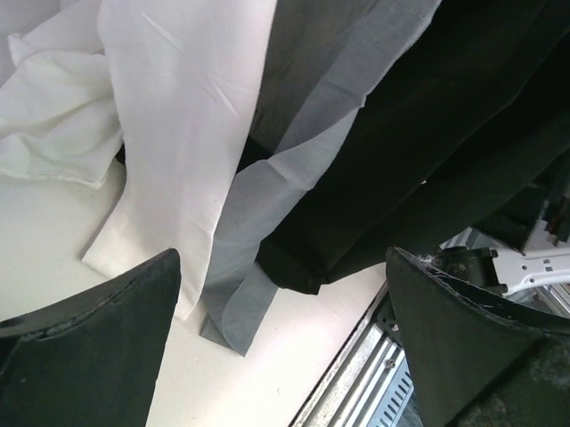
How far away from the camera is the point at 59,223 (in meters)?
0.402

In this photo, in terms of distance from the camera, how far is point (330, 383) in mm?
472

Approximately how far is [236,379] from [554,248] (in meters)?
0.443

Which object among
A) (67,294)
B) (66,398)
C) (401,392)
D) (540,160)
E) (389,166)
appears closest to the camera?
(66,398)

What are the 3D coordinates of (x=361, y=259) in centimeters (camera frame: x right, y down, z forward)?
(7.5, 4.6, 35.5)

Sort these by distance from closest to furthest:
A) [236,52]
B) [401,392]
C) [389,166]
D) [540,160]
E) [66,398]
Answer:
[66,398] → [540,160] → [236,52] → [389,166] → [401,392]

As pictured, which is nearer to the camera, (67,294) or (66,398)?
(66,398)

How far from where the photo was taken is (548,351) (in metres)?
0.057

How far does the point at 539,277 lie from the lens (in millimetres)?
440

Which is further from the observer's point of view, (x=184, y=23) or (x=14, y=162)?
(x=14, y=162)

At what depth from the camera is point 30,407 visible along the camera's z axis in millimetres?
65

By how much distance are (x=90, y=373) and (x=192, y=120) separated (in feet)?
0.749

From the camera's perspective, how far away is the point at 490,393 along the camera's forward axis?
74 mm

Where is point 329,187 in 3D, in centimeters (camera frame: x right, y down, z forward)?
(3.9, -2.5, 32.3)

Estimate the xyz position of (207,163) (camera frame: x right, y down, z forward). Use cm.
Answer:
(-6.7, -4.3, 28.9)

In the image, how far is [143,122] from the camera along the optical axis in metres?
0.327

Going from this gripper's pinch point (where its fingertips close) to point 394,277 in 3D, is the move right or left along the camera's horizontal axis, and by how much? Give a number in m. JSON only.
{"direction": "right", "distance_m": 0.045}

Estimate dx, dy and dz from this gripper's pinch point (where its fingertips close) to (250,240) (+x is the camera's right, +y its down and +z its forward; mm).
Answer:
(-37, 10, 220)

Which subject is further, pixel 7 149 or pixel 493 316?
pixel 7 149

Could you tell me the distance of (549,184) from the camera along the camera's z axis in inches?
11.18

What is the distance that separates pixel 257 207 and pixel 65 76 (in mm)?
297

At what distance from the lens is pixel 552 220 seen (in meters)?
0.311

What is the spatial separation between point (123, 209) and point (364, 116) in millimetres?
316

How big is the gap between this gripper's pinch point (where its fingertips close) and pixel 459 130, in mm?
133

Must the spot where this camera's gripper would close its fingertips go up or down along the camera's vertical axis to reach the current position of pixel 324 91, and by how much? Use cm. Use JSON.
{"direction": "up", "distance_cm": 9.6}

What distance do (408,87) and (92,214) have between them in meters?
0.383

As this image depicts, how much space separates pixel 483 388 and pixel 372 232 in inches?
9.40
